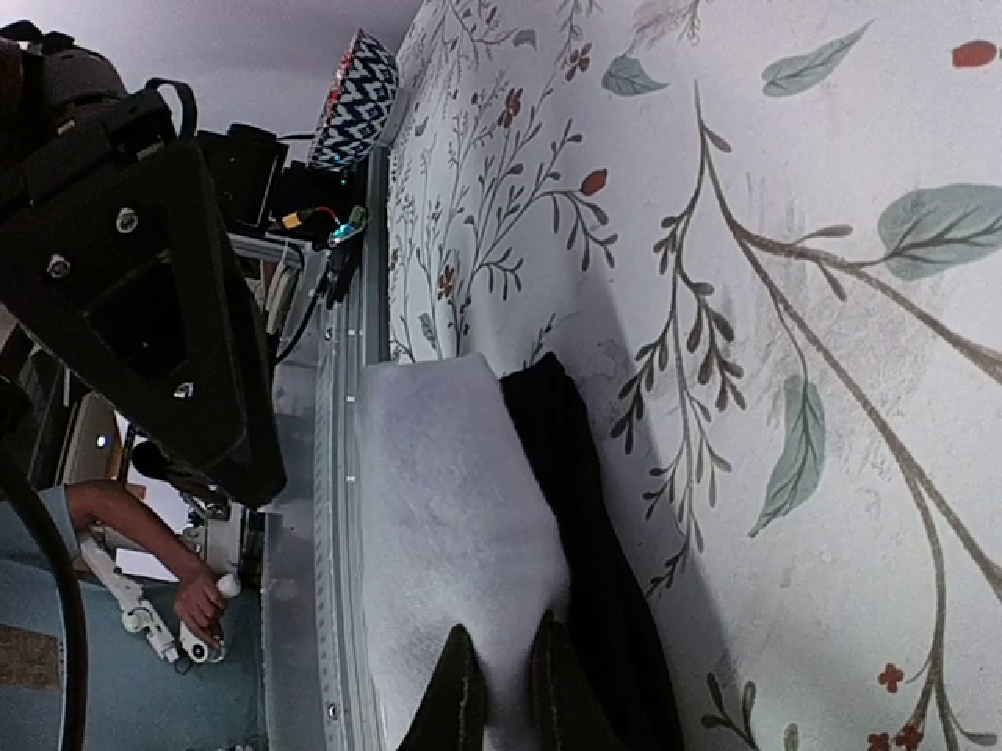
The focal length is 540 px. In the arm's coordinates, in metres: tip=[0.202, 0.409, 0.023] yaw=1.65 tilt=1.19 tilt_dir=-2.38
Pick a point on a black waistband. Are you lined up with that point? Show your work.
Black waistband: at (580, 517)
Going straight down, the gripper lands at: (602, 632)
Error right in the picture ≈ 0.001 m
Error up in the picture ≈ 0.026 m
Picture right, in the arm's axes = (cos(yaw), sin(yaw)) = (cos(1.65), sin(1.65)) = (-0.079, 0.997)
Picture up, in the arm's axes = (-sin(yaw), cos(yaw)) = (-0.997, -0.079)
Move = error right × picture right + error up × picture up = 0.001 × (-0.079, 0.997) + 0.026 × (-0.997, -0.079) = (-0.026, -0.001) m
Goal = tip + move = (0.202, 0.409) + (-0.026, -0.001) = (0.176, 0.408) m
Length of the move = √((-0.026)² + (-0.001)²) = 0.026 m
Lined up (within 0.02 m)? 0.026 ≥ 0.02, so no
